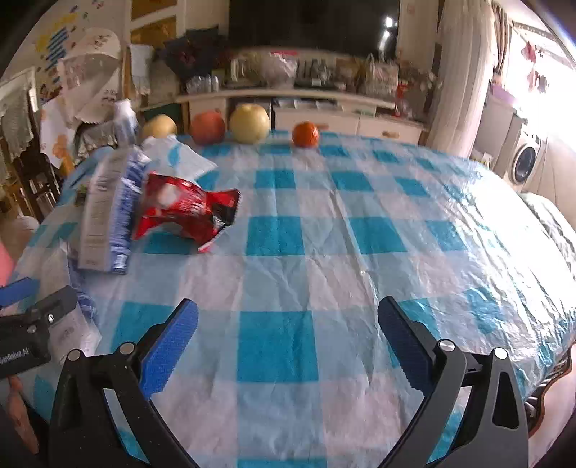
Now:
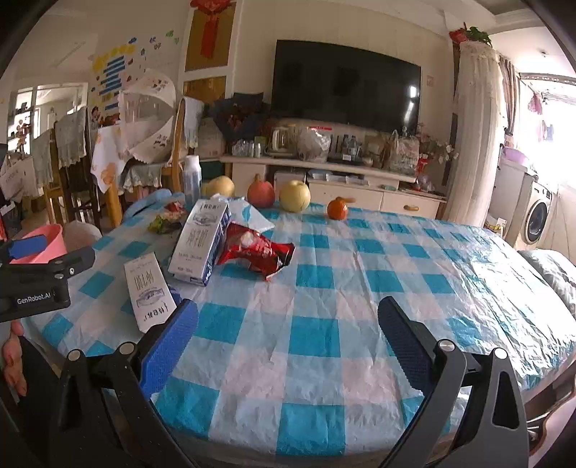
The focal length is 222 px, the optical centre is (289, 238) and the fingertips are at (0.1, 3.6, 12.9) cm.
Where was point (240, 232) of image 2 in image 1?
[160, 185]
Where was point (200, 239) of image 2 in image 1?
[103, 212]
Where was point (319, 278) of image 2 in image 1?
[281, 238]
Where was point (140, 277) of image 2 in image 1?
[54, 280]
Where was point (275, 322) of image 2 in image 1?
[214, 326]
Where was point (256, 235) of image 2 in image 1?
[182, 186]
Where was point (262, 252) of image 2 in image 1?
[189, 212]
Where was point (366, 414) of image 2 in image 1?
[358, 463]
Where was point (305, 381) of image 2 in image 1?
[266, 425]
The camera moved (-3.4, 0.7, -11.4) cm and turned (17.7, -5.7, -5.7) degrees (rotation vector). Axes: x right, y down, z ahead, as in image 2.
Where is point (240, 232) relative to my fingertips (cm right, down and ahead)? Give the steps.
Match in image 1: (160, 185)
Lens distortion: too large to triangulate
Depth by eye ~ 32.6 cm
Right of the camera = (x - centre x) * depth / focal length = (240 - 289) * 32.6 / 222 = -7.2 cm
Down from the camera = (y - centre y) * depth / focal length = (232 - 238) * 32.6 / 222 = -0.9 cm
From the fingertips = (right, down, depth) - fingertips = (-7.2, -0.9, 32.6) - (0.1, 3.6, 12.9) = (-7.3, -4.5, 19.7) cm
Between the fingers? no
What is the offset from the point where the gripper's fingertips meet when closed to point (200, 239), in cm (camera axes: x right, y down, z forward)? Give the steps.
Match in image 1: (103, 212)
Lens distortion: too large to triangulate
Depth by eye ~ 28.9 cm
Right of the camera ~ -12.3 cm
Down from the camera ~ 0.1 cm
From the fingertips = (right, down, depth) - fingertips = (-12.3, 0.1, 28.9) - (0.1, 3.6, 12.9) = (-12.4, -3.5, 16.0) cm
Between the fingers? no
